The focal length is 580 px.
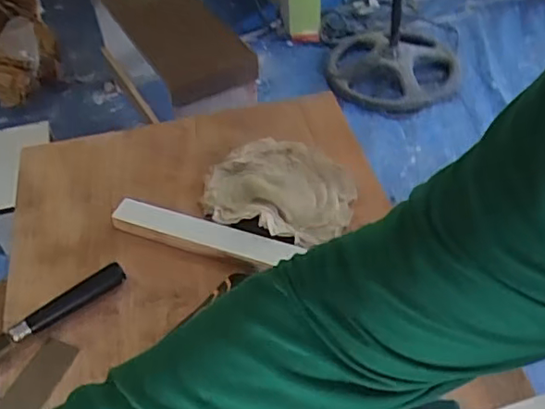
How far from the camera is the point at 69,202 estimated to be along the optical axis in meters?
0.708

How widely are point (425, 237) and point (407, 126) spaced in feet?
5.460

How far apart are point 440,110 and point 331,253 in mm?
1673

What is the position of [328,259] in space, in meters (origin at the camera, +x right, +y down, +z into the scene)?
(0.033, 0.033, 0.344)

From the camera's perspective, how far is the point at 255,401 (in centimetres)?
34.4

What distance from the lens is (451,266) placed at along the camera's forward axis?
0.259 metres

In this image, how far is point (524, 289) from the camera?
9.61 inches

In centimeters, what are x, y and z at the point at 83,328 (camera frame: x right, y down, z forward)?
(-19.6, 12.9, 60.3)

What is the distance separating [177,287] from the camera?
636 millimetres

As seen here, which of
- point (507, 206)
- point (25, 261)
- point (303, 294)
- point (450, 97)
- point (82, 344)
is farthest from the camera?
point (450, 97)

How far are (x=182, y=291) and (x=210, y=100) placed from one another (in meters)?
0.953

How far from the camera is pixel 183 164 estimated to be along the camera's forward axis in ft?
2.584

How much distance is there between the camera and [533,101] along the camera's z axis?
0.239 metres

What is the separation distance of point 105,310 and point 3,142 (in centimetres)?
133.7

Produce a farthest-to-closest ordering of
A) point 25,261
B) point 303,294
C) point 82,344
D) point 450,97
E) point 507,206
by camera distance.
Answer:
point 450,97 → point 25,261 → point 82,344 → point 303,294 → point 507,206

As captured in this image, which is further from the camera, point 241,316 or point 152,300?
point 152,300

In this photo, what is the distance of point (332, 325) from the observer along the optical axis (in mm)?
324

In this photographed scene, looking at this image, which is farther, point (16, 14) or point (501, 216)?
point (16, 14)

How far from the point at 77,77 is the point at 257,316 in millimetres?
2201

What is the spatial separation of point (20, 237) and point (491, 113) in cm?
163.8

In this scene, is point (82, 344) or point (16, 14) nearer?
point (82, 344)

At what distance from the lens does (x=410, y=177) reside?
176.6cm

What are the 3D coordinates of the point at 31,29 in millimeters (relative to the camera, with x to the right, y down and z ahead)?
(-858, -625, 2070)
